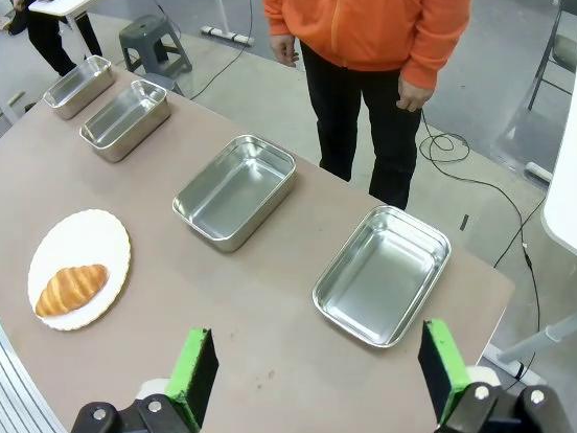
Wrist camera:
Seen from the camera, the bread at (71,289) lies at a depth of 51.3 cm.
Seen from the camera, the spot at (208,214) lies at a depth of 60.6 cm.
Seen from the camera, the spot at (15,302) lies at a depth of 55.4 cm.
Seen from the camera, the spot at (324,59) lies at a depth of 89.0 cm.
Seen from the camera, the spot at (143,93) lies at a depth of 76.9 cm.
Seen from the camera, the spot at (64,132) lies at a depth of 78.3 cm.
